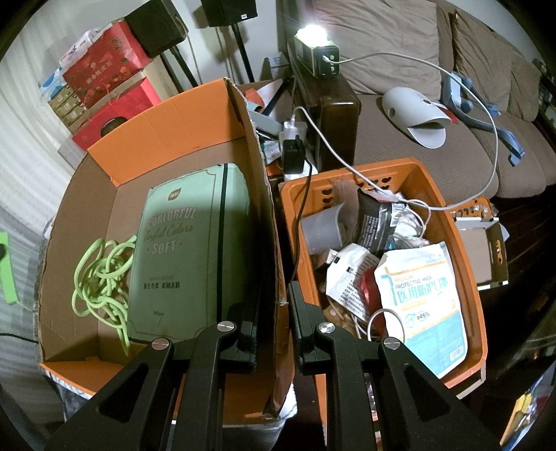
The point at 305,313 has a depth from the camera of 9 centimetres.
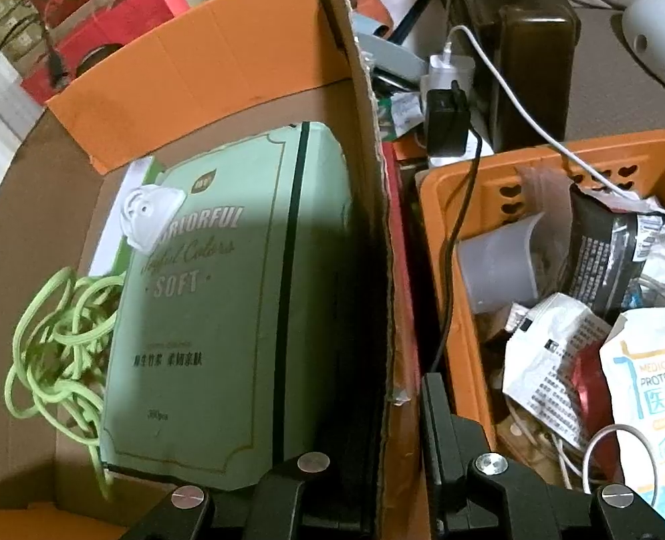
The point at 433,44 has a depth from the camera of 53 centimetres.
